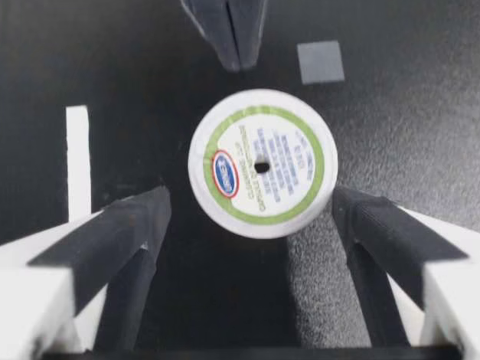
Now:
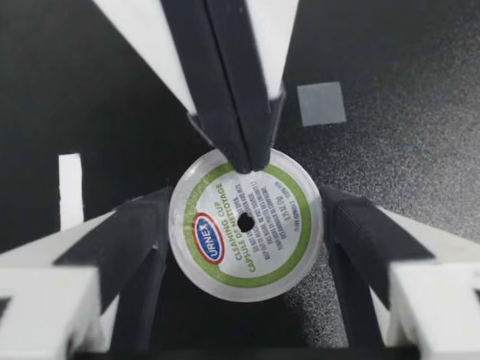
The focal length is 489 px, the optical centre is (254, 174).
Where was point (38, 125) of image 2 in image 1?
[46, 79]
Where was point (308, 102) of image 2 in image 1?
[307, 60]
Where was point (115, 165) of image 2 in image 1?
[120, 117]
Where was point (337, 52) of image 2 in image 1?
[337, 13]
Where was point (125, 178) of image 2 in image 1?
[130, 131]
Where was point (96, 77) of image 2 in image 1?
[103, 34]
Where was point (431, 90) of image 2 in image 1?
[427, 50]
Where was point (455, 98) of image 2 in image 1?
[450, 58]
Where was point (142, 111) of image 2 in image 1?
[147, 67]
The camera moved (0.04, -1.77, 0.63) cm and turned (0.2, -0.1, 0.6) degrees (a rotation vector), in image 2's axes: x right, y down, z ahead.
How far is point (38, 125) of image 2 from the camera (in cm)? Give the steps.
Same point in image 1: (46, 79)
Lens distortion: small
Corrected for the turn = (46, 79) rotated by (-0.2, 0.1, -0.6) degrees = (46, 83)
Shift in y = 83 - 125 = -42 px
Pixels from centre = 83 - 174 = -91 px
Depth = (focal length · move down - pixels from centre · move ahead) / shift = (489 · (-1.77) - (-91) · 0.63) / (-42) = (-865.53 - (-57.33)) / (-42) = -808.2 / (-42) = 19.2 cm
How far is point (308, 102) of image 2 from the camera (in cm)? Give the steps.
Same point in image 1: (307, 60)
Lens distortion: small
Corrected for the turn = (307, 60) rotated by (-0.2, 0.1, -0.6) degrees = (307, 61)
Shift in y = 61 - 102 = -41 px
Pixels from centre = 61 - 174 = -113 px
Depth = (focal length · move down - pixels from centre · move ahead) / shift = (489 · (-1.77) - (-113) · 0.63) / (-41) = (-865.53 - (-71.19)) / (-41) = -794.34 / (-41) = 19.4 cm
